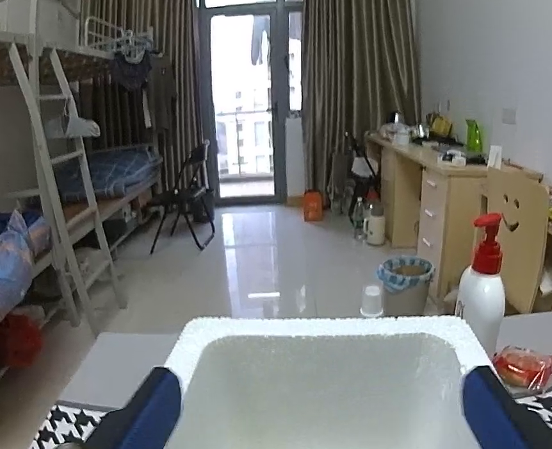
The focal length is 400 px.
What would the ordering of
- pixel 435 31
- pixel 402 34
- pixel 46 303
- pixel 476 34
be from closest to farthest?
pixel 46 303 → pixel 476 34 → pixel 435 31 → pixel 402 34

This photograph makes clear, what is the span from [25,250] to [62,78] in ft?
3.15

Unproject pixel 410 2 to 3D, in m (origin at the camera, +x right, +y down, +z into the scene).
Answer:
(1.242, -2.231, 3.296)

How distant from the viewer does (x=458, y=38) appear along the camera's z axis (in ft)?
8.26

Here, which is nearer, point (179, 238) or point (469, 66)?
point (469, 66)

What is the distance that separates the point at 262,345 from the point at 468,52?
2.88 metres

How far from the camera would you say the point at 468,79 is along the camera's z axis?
8.043 ft

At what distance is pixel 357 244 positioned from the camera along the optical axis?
283.8 cm

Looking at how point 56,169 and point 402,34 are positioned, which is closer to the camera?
point 56,169

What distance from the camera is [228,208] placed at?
3959mm

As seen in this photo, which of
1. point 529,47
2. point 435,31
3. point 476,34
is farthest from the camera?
point 435,31

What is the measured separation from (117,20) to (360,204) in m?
2.99

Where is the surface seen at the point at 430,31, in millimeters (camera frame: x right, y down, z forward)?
(1324, -1772, 3049)

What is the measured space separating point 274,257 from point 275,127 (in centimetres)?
162.6

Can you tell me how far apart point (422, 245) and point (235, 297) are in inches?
42.88

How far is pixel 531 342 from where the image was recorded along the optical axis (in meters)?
0.42

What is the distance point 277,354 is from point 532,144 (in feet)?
6.89

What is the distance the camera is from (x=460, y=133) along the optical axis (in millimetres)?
2670

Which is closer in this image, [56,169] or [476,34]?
[476,34]

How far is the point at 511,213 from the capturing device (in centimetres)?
109.7

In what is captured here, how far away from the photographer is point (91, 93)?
356.0 centimetres

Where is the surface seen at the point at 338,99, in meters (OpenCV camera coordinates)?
(0.560, -1.172, 3.538)

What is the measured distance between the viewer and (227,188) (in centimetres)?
403.1
